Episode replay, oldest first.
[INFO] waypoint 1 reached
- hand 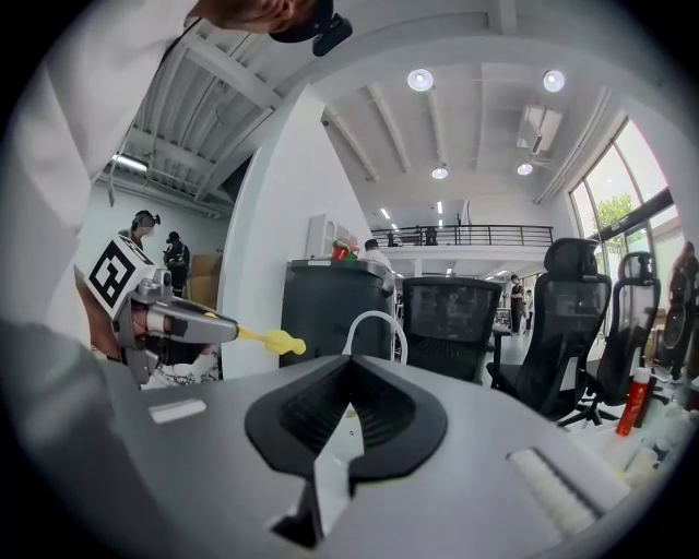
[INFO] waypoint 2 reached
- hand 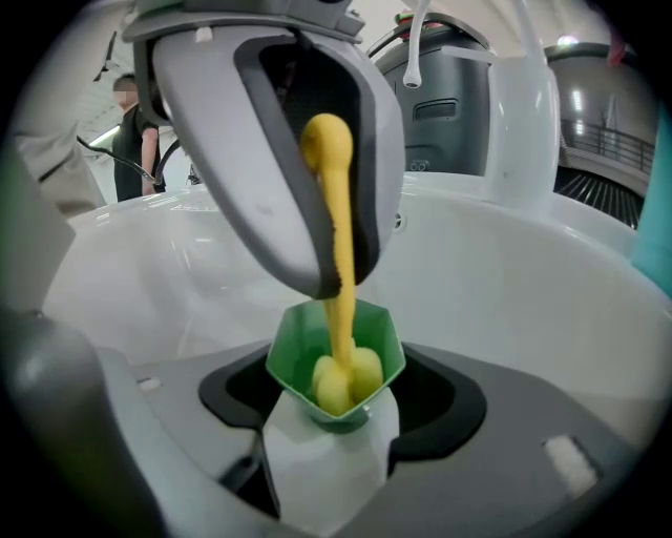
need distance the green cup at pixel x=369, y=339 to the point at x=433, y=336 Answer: The green cup at pixel x=369, y=339 and the point at x=433, y=336 are 7 centimeters apart.
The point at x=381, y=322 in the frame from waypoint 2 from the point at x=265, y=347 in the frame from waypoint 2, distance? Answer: The point at x=381, y=322 in the frame from waypoint 2 and the point at x=265, y=347 in the frame from waypoint 2 sit about 7 centimeters from each other.
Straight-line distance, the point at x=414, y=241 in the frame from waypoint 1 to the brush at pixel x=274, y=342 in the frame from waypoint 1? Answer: Between the point at x=414, y=241 in the frame from waypoint 1 and the brush at pixel x=274, y=342 in the frame from waypoint 1, the distance is 595 centimeters.
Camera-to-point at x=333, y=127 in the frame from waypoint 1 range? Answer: From the lens, the point at x=333, y=127 in the frame from waypoint 1 is about 375 centimeters away.
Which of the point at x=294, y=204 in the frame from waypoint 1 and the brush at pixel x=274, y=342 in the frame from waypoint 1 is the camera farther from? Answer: Of the point at x=294, y=204 in the frame from waypoint 1 and the brush at pixel x=274, y=342 in the frame from waypoint 1, the more distant from the viewpoint is the point at x=294, y=204 in the frame from waypoint 1.
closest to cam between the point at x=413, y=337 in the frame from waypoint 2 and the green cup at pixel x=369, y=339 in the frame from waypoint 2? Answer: Of the point at x=413, y=337 in the frame from waypoint 2 and the green cup at pixel x=369, y=339 in the frame from waypoint 2, the camera is closer to the green cup at pixel x=369, y=339 in the frame from waypoint 2.
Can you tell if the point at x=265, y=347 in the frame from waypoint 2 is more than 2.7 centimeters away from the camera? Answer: yes
